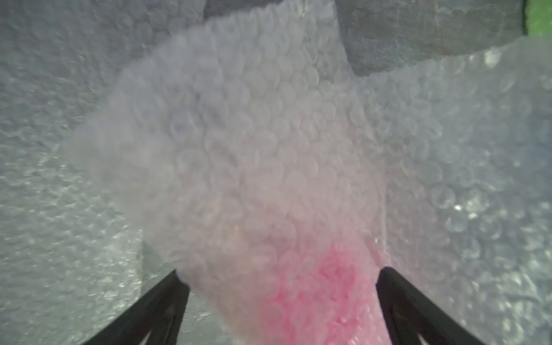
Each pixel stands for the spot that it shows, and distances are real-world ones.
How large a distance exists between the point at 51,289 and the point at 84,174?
0.278ft

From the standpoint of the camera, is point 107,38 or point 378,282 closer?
point 378,282

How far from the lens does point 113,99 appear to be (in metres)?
0.123

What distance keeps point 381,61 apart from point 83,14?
0.202 meters

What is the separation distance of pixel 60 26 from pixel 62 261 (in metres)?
0.142

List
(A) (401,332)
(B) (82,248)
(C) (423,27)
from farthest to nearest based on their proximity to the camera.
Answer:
(C) (423,27) > (B) (82,248) > (A) (401,332)

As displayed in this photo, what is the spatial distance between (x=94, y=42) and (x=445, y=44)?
26.1 centimetres

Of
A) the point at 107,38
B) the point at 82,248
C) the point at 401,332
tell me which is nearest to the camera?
the point at 401,332

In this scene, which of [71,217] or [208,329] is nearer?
[71,217]

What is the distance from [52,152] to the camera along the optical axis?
122 mm

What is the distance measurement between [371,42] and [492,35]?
12.2 centimetres

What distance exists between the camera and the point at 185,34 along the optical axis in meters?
0.125

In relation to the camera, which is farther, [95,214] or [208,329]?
[208,329]

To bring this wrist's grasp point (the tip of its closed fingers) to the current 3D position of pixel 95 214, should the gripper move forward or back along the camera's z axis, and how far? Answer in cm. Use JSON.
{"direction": "forward", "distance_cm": 3.9}

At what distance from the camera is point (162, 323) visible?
3.15 inches

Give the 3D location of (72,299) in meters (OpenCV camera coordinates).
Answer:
(-0.152, 0.089, 0.142)

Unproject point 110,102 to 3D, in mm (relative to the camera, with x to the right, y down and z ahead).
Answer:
(-106, -41, 123)

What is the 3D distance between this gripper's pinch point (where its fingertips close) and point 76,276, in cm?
15.4

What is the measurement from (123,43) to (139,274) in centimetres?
15.3

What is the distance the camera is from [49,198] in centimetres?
12.7

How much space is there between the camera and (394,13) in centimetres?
15.2

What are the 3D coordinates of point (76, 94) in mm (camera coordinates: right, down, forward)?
(-124, -44, 119)

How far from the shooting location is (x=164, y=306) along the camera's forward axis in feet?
0.256

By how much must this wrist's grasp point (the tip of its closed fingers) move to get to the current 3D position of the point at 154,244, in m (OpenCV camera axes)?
(-0.095, 0.003, 0.053)

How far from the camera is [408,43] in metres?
0.159

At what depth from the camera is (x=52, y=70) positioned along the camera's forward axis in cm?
11.4

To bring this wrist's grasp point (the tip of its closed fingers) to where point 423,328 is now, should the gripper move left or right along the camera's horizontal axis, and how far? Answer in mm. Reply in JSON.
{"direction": "right", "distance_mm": 50}
